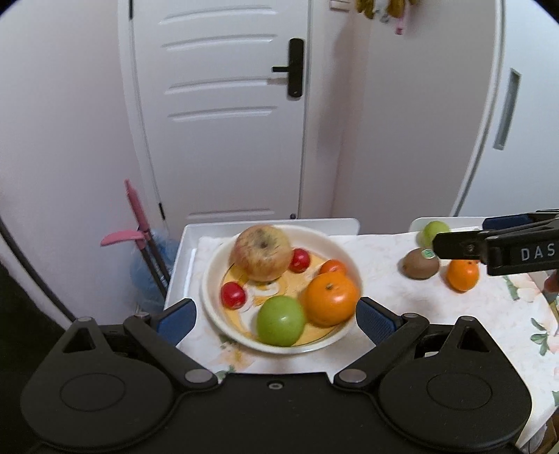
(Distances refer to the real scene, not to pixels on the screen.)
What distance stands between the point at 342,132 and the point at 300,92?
295 mm

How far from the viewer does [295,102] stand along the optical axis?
41.46 inches

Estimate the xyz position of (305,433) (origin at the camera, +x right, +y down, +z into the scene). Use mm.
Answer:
(6, 39, 42)

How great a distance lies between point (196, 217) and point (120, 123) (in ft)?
2.210

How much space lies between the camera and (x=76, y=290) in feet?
2.067

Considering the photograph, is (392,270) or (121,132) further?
(121,132)

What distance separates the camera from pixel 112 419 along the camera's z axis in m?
0.038

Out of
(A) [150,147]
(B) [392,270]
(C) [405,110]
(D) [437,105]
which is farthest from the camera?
(A) [150,147]

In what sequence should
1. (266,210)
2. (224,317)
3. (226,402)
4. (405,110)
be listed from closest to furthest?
(226,402) < (224,317) < (405,110) < (266,210)

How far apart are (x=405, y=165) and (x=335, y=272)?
0.572 metres

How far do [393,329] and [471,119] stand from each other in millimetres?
553

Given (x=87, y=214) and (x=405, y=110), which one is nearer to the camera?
(x=405, y=110)

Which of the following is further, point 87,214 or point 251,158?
point 251,158

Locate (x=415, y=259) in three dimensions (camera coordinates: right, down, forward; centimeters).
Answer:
(20.5, 2.6, 34.5)

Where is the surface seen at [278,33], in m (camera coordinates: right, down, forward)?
(0.008, -0.870, 0.832)

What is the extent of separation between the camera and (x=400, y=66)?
1.948ft

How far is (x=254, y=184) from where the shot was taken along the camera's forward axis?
131.5 centimetres

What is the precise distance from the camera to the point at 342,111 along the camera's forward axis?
1091mm

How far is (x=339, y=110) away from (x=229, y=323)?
1123 millimetres

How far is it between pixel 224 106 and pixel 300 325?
107.0cm

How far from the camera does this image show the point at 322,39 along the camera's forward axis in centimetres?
85.5

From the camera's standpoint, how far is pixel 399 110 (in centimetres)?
66.5

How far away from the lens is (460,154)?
1.480 ft
